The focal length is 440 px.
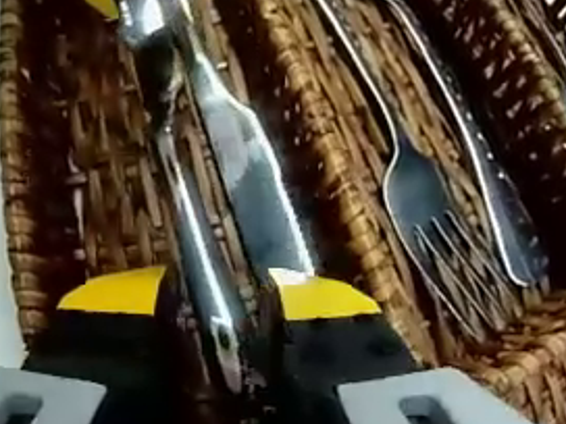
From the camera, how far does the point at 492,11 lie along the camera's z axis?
137 millimetres

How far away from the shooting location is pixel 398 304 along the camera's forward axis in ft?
0.342

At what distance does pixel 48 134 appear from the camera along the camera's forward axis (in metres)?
0.133

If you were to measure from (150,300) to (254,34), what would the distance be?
0.093 m

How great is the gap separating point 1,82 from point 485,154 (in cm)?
17.0

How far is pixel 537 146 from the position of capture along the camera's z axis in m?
0.139

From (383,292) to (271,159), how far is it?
66 millimetres

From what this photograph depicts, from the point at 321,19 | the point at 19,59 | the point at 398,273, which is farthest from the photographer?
the point at 321,19

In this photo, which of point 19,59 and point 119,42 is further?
point 119,42

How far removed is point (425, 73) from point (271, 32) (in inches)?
3.03

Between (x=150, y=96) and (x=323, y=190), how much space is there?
0.255 feet

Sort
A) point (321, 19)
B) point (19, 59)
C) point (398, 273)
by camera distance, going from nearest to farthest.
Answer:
point (19, 59) < point (398, 273) < point (321, 19)

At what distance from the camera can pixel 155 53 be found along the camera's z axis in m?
0.149

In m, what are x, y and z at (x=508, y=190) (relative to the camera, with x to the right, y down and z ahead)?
(0.087, -0.003, 0.155)

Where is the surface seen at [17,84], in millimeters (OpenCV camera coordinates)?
(-76, -34, 107)

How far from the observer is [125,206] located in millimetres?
146

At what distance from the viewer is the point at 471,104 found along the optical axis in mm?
164

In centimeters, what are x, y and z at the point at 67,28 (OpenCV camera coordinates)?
(-9.2, -7.6, 16.0)

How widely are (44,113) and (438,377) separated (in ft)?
0.458

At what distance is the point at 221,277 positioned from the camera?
0.450 feet

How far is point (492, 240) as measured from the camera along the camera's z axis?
149mm

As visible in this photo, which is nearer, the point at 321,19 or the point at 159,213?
the point at 159,213

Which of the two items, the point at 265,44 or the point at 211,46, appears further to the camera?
the point at 211,46
